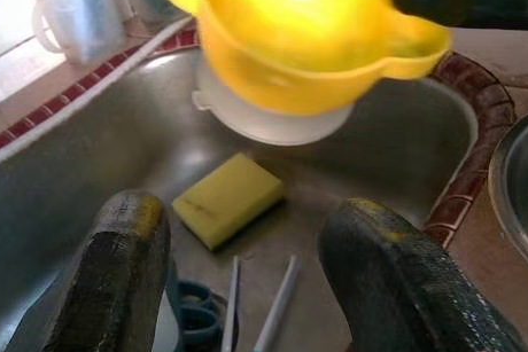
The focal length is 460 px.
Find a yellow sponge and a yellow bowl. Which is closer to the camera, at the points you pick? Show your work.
Yellow sponge: at (239, 189), depth ~ 46.6 cm
Yellow bowl: at (300, 25), depth ~ 25.6 cm
Depths: 25.6 < 46.6
Closer to the camera: yellow bowl
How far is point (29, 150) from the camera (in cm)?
39.7
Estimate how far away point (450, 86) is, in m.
0.300
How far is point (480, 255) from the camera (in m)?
0.189
